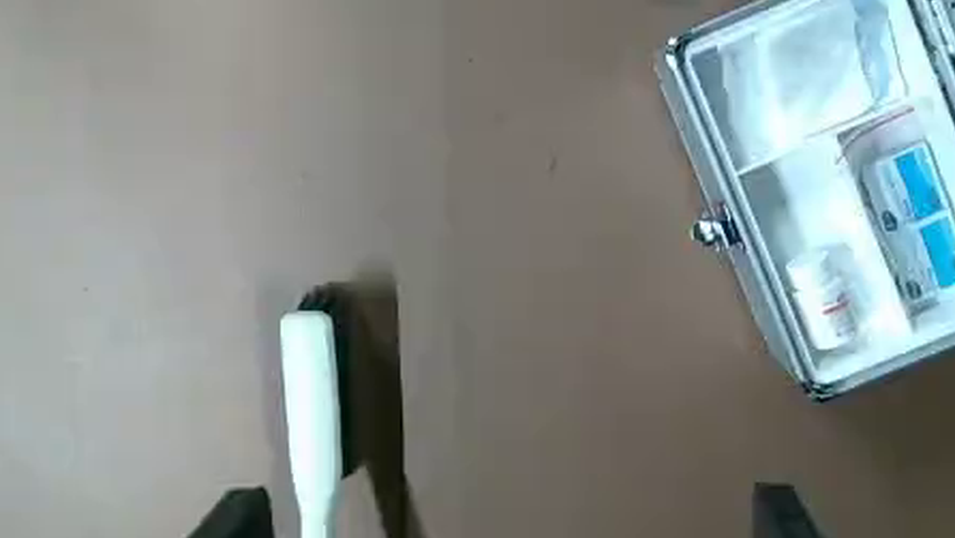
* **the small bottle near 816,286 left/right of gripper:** Right.
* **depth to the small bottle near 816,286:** 53 cm.
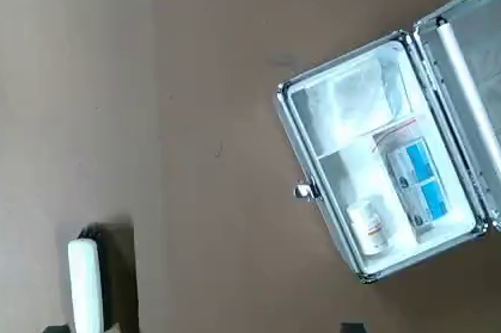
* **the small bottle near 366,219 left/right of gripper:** Right.
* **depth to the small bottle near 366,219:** 53 cm.
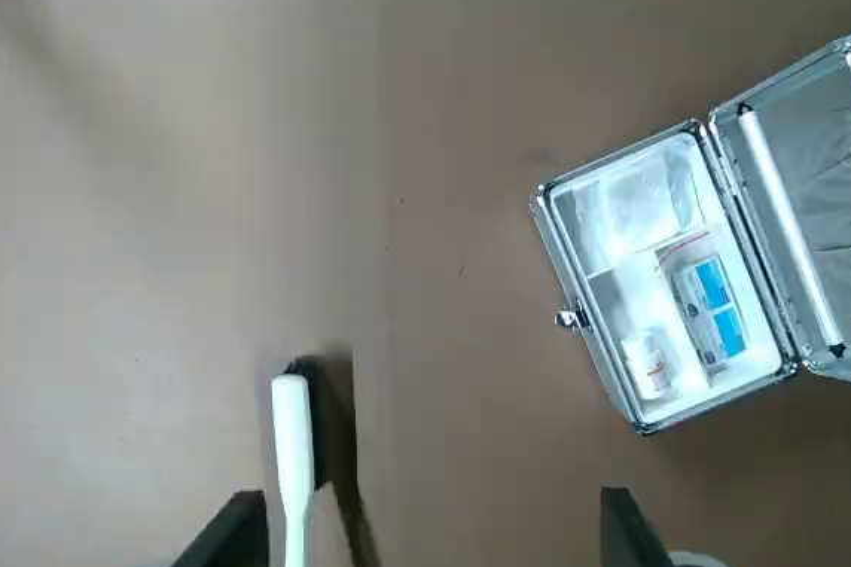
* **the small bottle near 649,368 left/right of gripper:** Right.
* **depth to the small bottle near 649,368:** 53 cm.
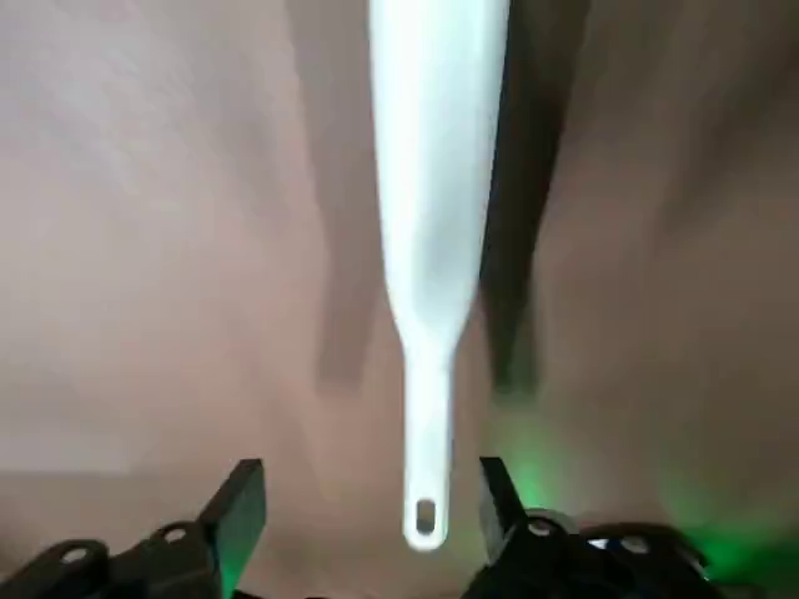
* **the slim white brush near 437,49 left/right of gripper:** Right.
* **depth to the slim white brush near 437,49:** 15 cm.
